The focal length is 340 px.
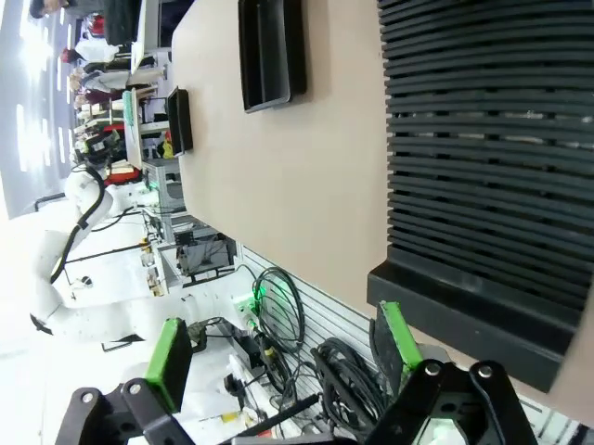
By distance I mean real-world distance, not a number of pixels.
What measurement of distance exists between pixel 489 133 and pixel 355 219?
189 mm

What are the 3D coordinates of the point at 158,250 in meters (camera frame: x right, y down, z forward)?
(-1.098, 0.160, 2.491)

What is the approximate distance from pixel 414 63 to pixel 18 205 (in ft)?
15.37

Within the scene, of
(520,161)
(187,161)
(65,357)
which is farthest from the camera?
(65,357)

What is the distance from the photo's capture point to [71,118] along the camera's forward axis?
500.9 centimetres

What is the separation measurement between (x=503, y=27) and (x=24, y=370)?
4.37 meters

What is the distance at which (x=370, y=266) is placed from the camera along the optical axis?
355mm

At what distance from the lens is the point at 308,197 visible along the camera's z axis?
1.416 feet

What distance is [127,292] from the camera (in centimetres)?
242.1

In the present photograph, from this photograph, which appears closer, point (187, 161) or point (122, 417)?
point (122, 417)

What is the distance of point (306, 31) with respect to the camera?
0.36 meters

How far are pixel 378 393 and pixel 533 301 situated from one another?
0.48 m

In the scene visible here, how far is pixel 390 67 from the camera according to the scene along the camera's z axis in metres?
0.25

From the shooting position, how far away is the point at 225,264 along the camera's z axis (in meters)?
3.23

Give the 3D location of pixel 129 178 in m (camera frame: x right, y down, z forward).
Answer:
(-2.090, -0.647, 3.787)

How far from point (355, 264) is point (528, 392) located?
23.0 centimetres

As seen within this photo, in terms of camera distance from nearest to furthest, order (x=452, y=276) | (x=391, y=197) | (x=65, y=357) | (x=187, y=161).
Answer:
1. (x=452, y=276)
2. (x=391, y=197)
3. (x=187, y=161)
4. (x=65, y=357)

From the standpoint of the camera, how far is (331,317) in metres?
0.71

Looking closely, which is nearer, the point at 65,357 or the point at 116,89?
the point at 65,357

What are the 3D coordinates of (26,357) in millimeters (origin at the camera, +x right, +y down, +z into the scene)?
(-3183, 1490, 2808)

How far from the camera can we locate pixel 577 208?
14.8 centimetres

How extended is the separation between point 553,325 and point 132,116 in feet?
8.31

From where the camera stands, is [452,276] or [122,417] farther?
[452,276]
